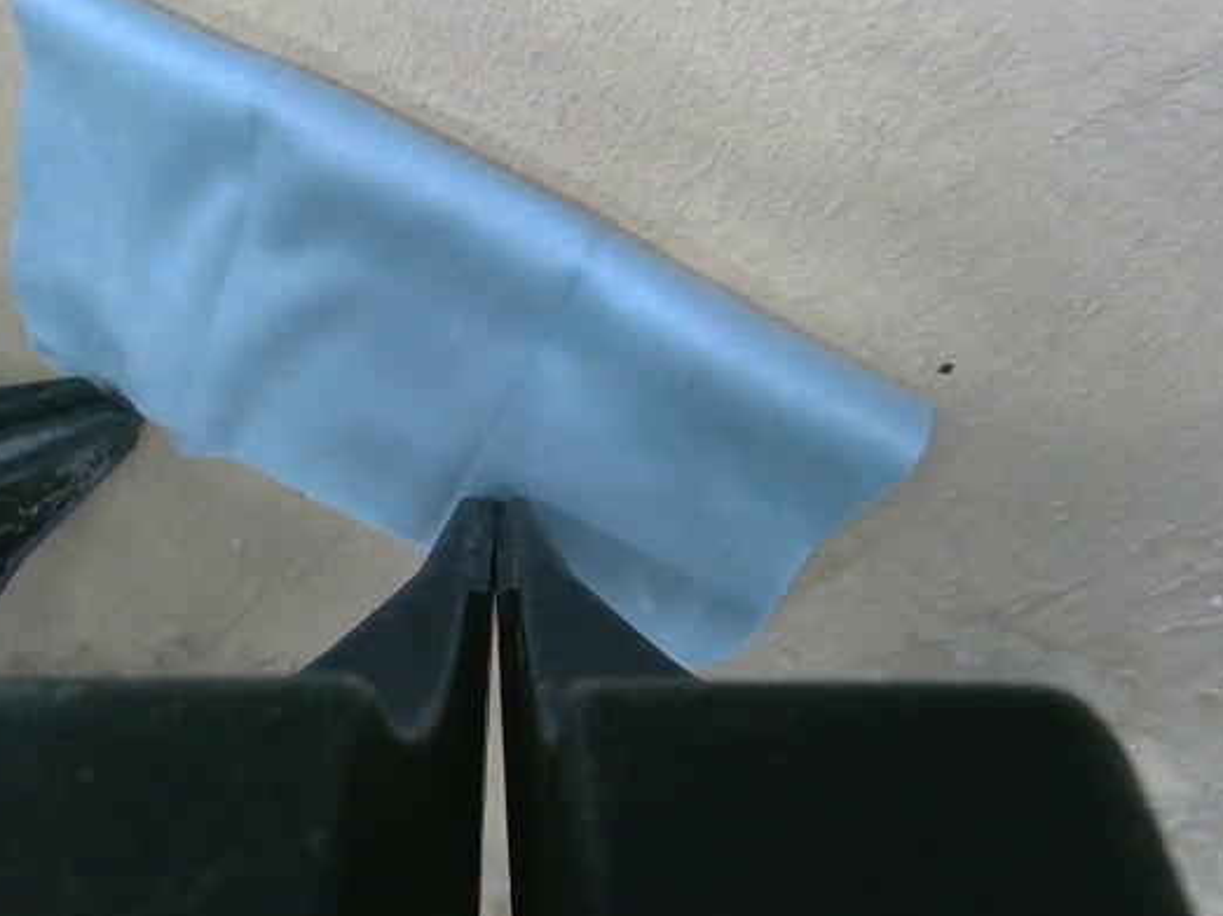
What is the true length of the light blue cloth, not its size in pixels?

~5.4 inches

Distance of the light blue cloth from the lens?

~5.3 inches

